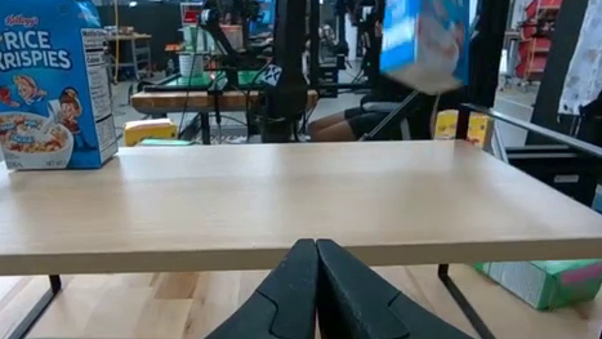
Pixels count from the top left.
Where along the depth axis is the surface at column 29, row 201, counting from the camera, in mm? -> 249 mm.
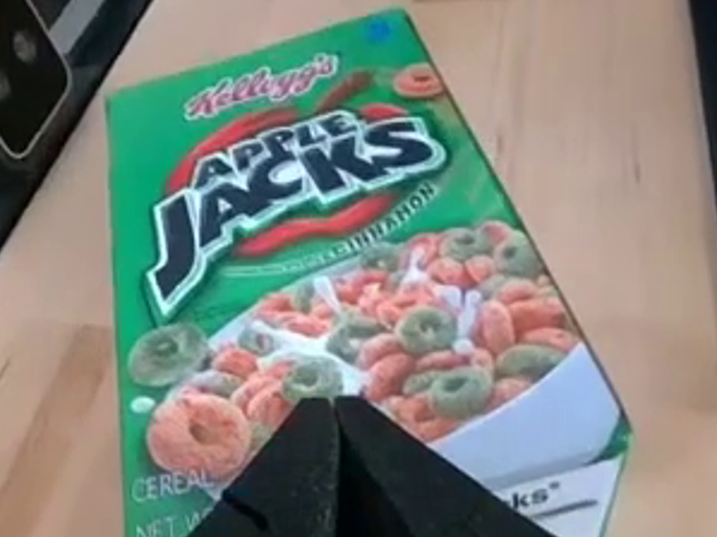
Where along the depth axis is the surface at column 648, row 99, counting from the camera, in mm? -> 213 mm.
